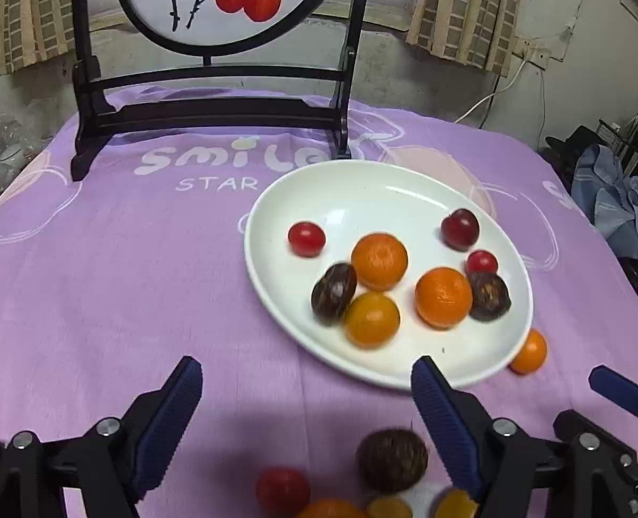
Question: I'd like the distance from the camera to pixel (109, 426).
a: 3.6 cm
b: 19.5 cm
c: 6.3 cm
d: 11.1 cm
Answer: c

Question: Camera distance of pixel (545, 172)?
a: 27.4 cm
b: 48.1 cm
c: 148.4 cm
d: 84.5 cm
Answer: b

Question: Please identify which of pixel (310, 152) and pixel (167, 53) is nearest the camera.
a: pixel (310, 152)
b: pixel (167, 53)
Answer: a

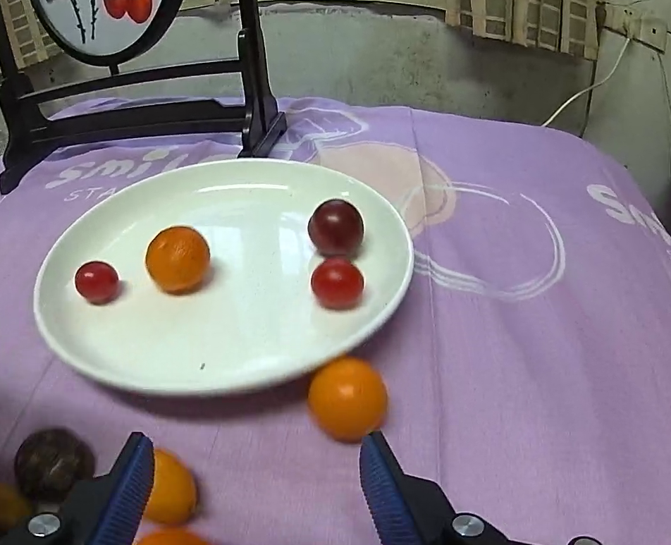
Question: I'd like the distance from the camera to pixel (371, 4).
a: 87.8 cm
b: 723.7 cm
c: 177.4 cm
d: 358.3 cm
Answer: a

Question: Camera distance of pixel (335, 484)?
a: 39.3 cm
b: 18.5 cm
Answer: b

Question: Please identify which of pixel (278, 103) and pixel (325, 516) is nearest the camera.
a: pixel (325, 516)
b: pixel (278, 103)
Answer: a

